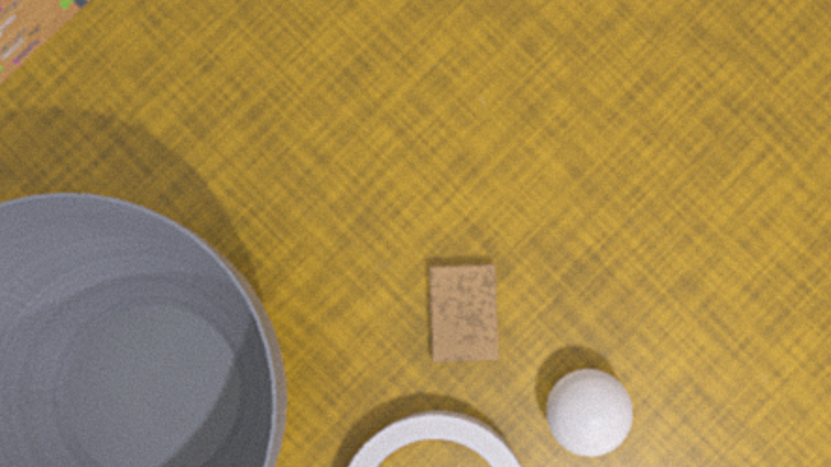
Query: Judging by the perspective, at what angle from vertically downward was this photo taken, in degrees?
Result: 9
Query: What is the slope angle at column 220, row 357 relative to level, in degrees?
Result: 1
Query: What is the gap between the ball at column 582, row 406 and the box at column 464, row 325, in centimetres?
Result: 3
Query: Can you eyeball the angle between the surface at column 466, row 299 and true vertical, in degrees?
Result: 90
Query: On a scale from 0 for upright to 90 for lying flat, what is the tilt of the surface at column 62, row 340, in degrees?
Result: 44
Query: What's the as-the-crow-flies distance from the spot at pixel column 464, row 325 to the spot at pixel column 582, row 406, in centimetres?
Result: 8
